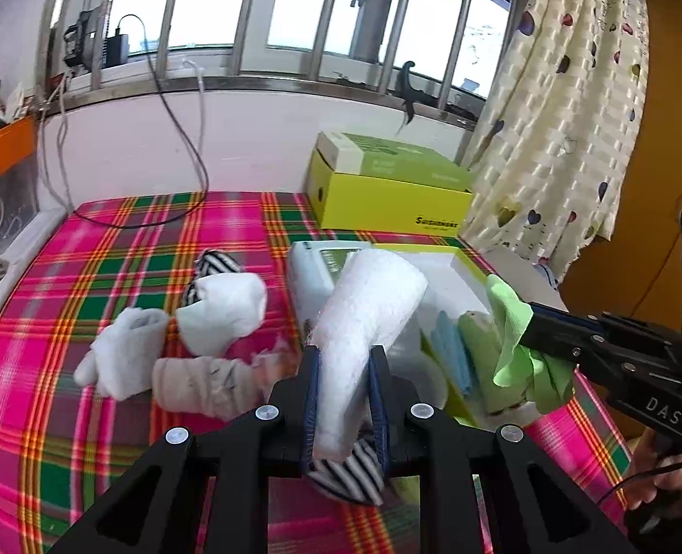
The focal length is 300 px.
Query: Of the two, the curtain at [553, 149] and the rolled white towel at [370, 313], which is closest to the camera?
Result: The rolled white towel.
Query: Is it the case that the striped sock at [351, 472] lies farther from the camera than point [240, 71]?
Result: Nope.
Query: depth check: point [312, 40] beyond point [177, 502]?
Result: Yep.
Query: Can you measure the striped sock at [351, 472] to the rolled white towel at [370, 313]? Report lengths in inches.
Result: 4.8 inches.
